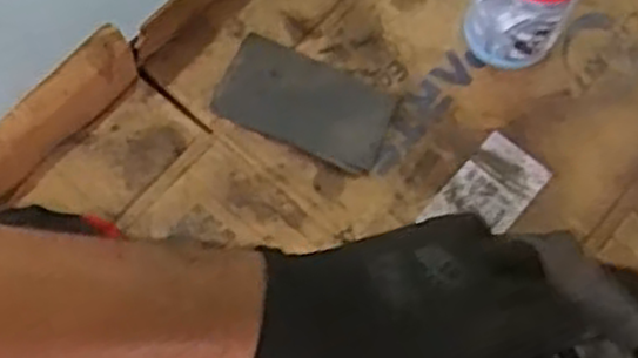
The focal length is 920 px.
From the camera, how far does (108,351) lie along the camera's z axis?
0.372 metres

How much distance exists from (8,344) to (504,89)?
0.443 meters

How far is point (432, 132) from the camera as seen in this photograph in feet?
2.169

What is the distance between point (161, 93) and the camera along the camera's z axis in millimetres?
636

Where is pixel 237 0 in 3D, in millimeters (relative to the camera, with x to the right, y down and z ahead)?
(-60, -131, 679)

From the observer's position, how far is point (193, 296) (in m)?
0.389

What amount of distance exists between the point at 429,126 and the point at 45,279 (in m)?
0.366

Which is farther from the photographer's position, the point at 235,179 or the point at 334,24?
the point at 334,24

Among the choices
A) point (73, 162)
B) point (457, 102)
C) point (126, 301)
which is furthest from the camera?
point (457, 102)

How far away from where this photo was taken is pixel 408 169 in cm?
64.6

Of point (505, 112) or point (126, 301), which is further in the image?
point (505, 112)

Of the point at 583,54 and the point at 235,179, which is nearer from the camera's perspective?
the point at 235,179

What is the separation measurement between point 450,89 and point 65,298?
0.390 m

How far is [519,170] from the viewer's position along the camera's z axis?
0.655 m

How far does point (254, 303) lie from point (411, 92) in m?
0.308

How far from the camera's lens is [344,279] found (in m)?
0.434

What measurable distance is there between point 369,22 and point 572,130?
16.6 cm

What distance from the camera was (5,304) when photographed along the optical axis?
345mm

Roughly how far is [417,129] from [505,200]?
3.08 inches

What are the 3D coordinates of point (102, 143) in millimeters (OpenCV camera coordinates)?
(-148, -24, 617)

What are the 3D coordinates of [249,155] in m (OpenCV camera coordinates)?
(-0.048, -0.016, 0.630)

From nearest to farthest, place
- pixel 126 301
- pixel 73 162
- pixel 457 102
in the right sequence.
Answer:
pixel 126 301
pixel 73 162
pixel 457 102

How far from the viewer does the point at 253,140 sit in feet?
2.083
